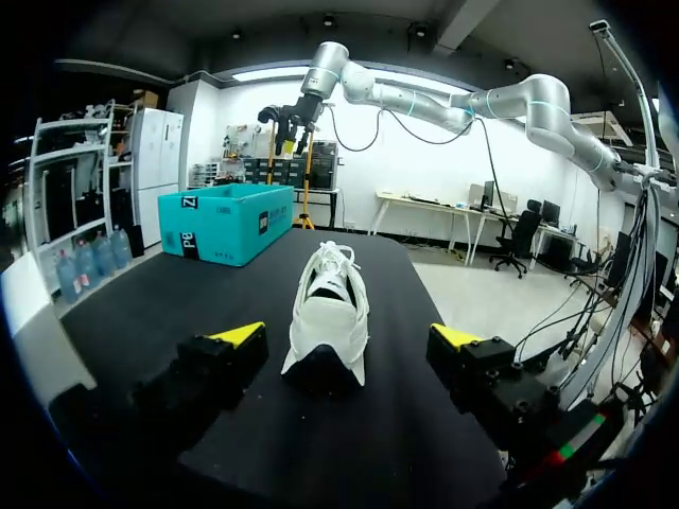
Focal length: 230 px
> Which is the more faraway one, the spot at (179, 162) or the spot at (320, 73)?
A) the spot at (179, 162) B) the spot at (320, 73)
A) the spot at (179, 162)
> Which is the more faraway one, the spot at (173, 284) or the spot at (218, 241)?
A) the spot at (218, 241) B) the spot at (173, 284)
A) the spot at (218, 241)
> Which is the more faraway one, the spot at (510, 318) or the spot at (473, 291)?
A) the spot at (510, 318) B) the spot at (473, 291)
B) the spot at (473, 291)
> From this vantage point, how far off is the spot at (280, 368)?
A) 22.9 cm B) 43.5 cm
A) 22.9 cm
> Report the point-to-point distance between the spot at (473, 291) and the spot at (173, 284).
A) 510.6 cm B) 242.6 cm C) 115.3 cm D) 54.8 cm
B) 242.6 cm
